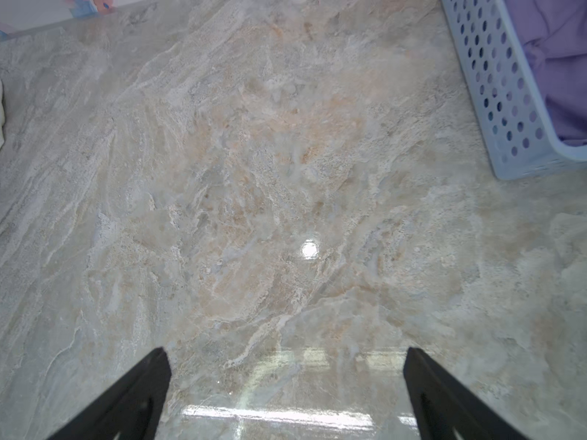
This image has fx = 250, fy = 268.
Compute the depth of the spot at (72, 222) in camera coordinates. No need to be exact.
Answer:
Somewhere near 35 cm.
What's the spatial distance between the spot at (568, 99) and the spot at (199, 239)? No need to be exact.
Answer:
Roughly 42 cm in a straight line.
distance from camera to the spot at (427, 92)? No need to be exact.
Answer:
29 cm or so.
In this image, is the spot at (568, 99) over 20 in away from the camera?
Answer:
No
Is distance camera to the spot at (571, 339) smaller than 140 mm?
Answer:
No
